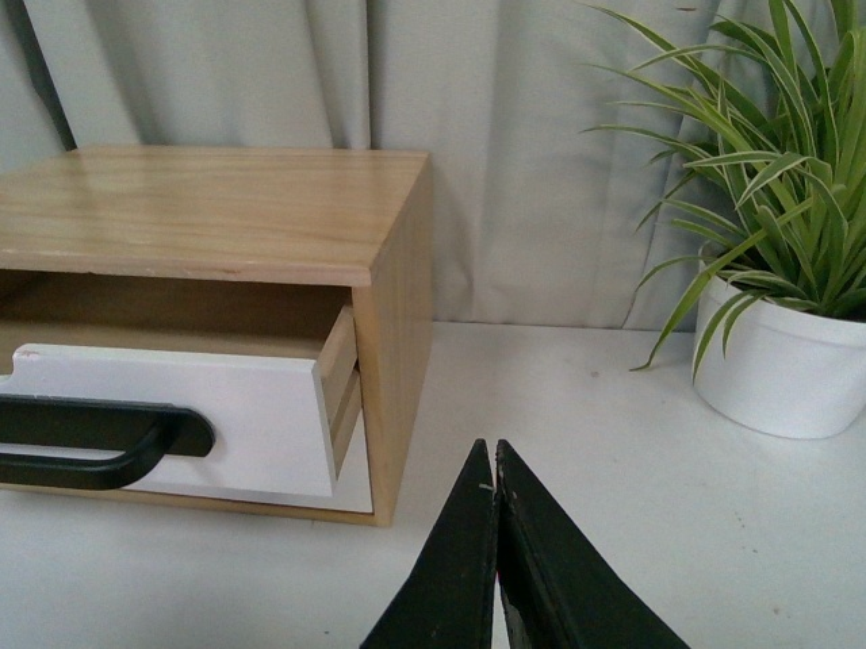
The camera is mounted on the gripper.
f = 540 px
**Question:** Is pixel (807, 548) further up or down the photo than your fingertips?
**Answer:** down

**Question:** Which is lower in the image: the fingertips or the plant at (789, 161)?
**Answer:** the fingertips

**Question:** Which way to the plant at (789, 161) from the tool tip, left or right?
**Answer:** right

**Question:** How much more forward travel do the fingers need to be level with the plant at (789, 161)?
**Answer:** about 8.3 inches

